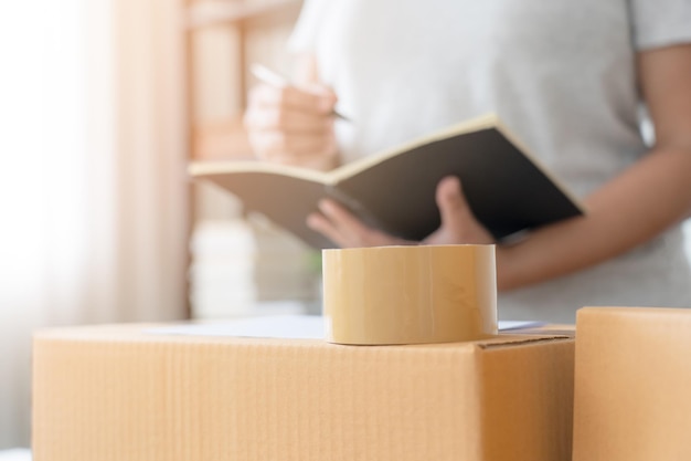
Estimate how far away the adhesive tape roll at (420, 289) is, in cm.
83.4
